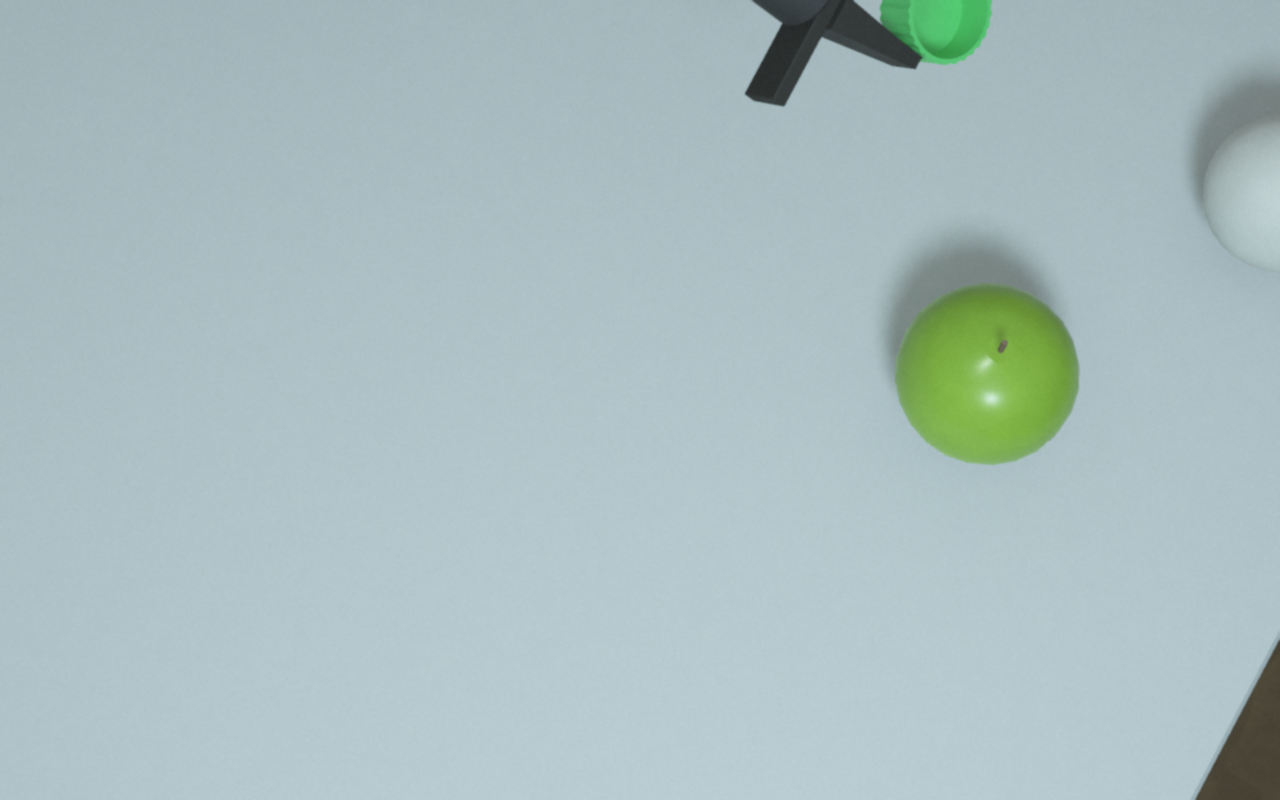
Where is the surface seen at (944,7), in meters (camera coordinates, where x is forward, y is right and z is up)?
(0.753, 0.115, 0.149)

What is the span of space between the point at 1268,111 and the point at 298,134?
0.43m

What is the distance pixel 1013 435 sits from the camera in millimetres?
787

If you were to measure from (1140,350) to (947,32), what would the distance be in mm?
181

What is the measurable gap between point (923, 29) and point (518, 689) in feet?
1.01

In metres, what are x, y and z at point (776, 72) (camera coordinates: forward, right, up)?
(0.711, 0.049, 0.117)

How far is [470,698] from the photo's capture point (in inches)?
32.09

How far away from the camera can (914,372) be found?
2.612ft

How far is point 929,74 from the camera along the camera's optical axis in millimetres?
887

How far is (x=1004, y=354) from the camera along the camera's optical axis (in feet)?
2.56

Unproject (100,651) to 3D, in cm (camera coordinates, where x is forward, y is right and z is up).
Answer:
(82.1, -22.3, -10.4)

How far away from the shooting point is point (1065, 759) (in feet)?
2.65

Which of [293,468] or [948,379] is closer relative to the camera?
[948,379]

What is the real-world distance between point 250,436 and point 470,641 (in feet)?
0.42

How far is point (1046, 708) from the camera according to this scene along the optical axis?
0.81m

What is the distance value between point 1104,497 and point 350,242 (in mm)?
341

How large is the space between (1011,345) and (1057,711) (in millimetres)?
154

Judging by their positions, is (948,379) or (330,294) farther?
(330,294)

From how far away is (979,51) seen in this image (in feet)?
2.92

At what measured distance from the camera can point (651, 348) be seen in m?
0.85
